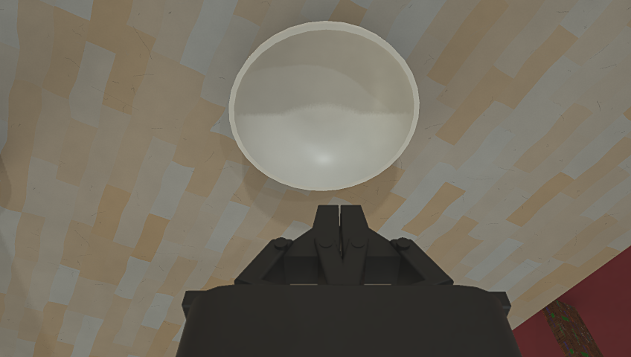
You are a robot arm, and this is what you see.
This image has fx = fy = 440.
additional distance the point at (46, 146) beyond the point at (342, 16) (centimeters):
4.9
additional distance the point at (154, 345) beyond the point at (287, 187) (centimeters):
12.8
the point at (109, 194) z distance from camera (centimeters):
33.1
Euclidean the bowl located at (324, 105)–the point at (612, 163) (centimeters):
22.2
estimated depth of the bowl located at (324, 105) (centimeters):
28.5
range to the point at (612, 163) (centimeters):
32.7
